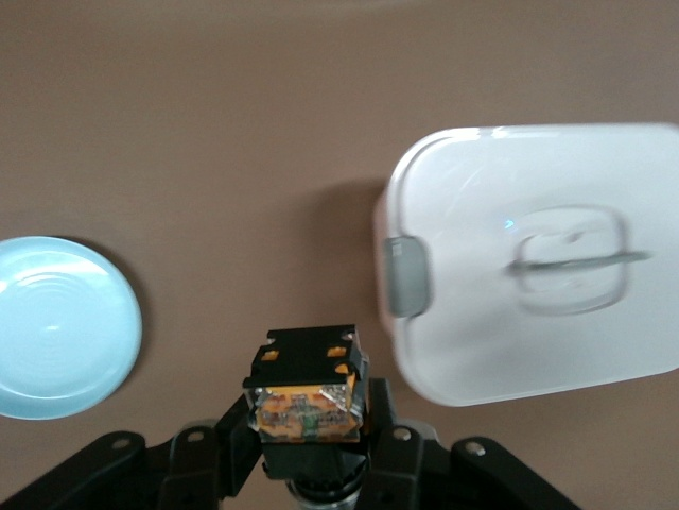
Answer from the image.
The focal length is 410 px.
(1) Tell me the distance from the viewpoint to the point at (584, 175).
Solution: ~36.6 cm
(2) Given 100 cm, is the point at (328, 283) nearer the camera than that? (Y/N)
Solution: Y
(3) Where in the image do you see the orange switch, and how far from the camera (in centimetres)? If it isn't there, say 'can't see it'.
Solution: can't see it
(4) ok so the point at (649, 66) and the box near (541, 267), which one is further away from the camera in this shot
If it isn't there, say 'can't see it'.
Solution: the point at (649, 66)
